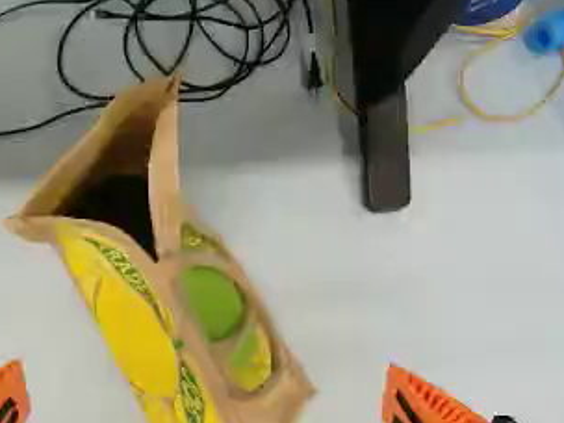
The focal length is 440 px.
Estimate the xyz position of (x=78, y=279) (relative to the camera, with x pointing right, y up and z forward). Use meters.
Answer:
(-0.292, -0.096, 0.599)

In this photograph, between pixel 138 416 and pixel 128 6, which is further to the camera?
pixel 128 6

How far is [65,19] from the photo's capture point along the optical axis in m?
0.763

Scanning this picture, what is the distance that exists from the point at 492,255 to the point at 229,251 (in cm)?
42.2

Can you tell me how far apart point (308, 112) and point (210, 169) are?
191mm

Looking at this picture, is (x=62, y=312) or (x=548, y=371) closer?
(x=62, y=312)

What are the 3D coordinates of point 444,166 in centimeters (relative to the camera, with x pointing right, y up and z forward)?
(25.8, 6.8, 80.5)

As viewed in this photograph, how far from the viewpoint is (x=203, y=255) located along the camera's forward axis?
0.486 m

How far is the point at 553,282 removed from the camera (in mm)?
783

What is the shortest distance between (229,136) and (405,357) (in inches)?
17.67

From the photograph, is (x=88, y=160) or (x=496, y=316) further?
(x=496, y=316)

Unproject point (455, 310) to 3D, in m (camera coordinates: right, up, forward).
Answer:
(0.268, -0.160, 0.741)

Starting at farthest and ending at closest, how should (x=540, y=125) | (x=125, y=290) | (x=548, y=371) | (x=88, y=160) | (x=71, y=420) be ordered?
(x=540, y=125)
(x=548, y=371)
(x=71, y=420)
(x=125, y=290)
(x=88, y=160)

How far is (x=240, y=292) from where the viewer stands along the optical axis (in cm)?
60.0

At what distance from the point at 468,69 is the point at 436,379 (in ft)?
1.712

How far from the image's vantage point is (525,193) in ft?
2.679

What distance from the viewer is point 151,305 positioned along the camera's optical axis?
1.484 ft

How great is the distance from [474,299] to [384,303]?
14.3cm

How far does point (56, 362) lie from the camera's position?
60.5cm

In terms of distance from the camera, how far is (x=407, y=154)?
0.754 m

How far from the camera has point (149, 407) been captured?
545 mm

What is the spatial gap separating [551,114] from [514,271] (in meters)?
0.283

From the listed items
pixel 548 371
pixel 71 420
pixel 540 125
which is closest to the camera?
pixel 71 420
